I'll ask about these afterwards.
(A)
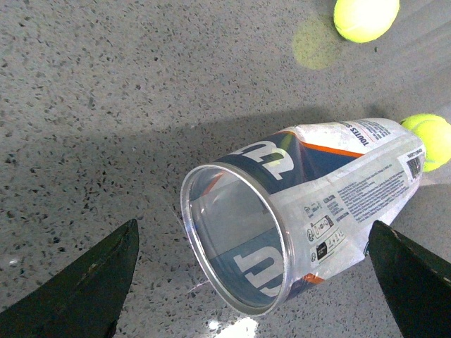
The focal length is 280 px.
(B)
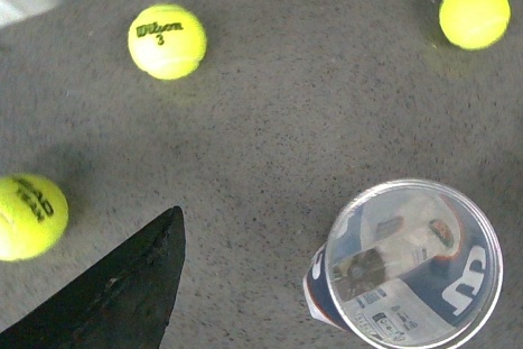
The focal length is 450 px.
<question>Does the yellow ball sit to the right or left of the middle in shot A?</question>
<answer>right</answer>
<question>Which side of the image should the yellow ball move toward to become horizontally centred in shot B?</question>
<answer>right</answer>
